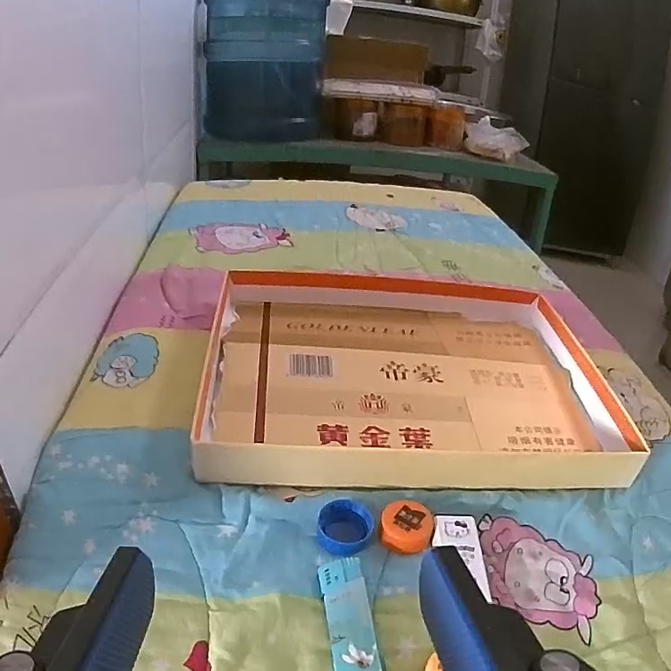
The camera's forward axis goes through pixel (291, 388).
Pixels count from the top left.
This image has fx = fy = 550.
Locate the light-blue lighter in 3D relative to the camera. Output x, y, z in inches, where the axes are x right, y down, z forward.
(1.2, 4.4, 9.0)
